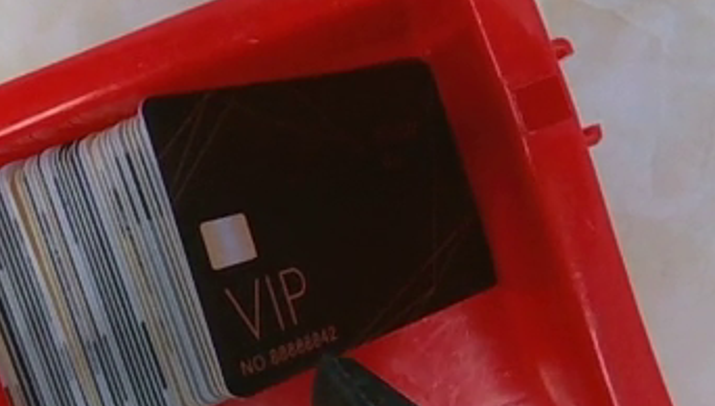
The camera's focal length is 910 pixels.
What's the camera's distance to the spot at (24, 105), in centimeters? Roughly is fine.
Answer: 15cm
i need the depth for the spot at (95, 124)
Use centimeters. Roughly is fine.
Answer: 16cm
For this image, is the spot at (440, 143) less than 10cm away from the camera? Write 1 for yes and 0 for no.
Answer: 0
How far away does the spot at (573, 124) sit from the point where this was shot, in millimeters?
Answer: 151mm
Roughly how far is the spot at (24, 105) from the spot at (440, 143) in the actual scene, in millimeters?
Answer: 97mm
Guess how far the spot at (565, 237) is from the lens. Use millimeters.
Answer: 151mm
